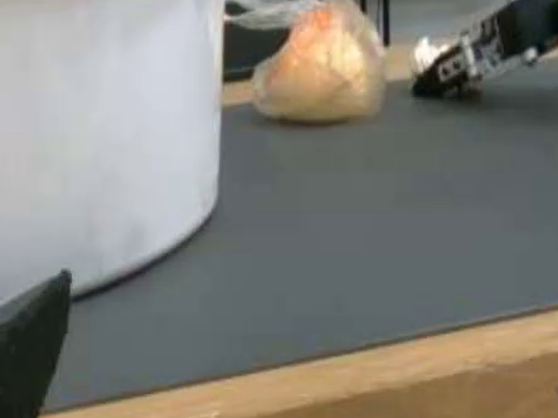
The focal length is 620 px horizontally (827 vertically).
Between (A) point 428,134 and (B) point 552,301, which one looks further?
(A) point 428,134

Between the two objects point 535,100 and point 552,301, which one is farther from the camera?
point 535,100

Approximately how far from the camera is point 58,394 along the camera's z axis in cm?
18.3

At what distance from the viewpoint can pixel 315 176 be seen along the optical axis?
34.0 cm

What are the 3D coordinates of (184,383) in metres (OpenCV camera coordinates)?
(-0.029, 0.040, 0.182)

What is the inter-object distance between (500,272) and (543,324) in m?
0.031

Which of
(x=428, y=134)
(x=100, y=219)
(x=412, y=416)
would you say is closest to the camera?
(x=412, y=416)

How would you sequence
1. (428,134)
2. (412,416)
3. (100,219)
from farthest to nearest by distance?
(428,134)
(100,219)
(412,416)

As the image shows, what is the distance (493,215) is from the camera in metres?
0.268

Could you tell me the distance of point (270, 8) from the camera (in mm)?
496

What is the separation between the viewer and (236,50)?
677mm

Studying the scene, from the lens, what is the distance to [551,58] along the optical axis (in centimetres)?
57.6

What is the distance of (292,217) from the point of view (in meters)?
0.290

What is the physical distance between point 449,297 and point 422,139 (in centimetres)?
18.5

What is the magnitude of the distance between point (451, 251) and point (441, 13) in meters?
3.164

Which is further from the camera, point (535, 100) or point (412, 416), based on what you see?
point (535, 100)

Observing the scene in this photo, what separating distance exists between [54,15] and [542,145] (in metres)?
0.265

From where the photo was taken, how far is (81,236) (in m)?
0.221

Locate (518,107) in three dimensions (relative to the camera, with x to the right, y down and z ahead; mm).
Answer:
(164, -51, 428)

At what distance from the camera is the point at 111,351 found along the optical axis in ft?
0.657

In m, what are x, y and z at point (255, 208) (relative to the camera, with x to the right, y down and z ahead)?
(-0.012, 0.000, 0.306)

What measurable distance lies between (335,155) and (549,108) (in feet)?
0.517

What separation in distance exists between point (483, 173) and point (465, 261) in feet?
0.309
